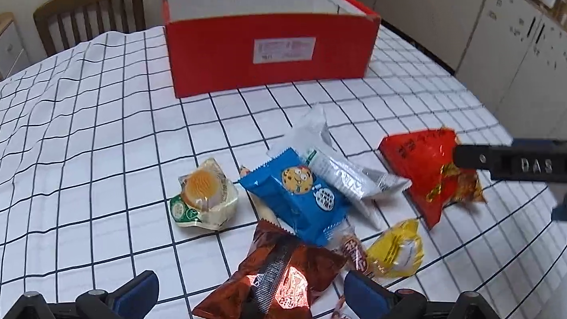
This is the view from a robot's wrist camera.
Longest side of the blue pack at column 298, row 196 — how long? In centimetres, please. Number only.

7.7

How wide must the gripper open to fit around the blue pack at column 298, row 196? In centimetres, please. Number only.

4.7

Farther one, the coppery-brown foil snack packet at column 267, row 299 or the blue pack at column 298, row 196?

blue pack

